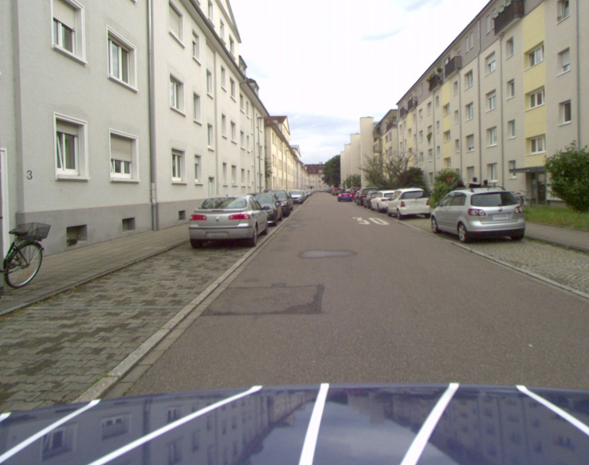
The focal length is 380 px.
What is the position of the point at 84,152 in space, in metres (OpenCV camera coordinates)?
(-5.53, -2.17, 10.50)

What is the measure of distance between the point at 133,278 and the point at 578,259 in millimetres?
9532

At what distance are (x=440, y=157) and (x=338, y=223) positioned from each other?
26.9 m

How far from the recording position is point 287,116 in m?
70.4

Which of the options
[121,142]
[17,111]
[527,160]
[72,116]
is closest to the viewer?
[17,111]

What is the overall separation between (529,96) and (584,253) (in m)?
18.1

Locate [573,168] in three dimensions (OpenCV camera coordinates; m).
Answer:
(10.66, -2.42, 13.59)

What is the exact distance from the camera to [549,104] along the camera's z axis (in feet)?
65.2

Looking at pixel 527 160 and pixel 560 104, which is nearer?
pixel 560 104

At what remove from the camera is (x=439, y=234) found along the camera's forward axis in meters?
13.2

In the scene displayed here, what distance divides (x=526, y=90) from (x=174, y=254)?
23.2 m

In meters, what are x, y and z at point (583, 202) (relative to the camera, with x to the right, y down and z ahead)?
(11.15, -1.14, 13.80)

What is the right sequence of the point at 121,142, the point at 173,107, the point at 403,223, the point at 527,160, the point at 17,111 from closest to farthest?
1. the point at 17,111
2. the point at 121,142
3. the point at 173,107
4. the point at 403,223
5. the point at 527,160

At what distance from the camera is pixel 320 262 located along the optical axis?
346 inches

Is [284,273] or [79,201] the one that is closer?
[284,273]

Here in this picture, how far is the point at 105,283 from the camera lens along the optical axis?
24.6ft

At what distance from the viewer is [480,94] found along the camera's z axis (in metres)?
28.6

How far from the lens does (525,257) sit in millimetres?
8979

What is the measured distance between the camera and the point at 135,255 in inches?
390

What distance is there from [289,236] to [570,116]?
1723 cm

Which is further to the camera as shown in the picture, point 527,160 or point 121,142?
point 527,160

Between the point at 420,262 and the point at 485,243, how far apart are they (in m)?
3.88

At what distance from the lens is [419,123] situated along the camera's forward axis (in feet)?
155
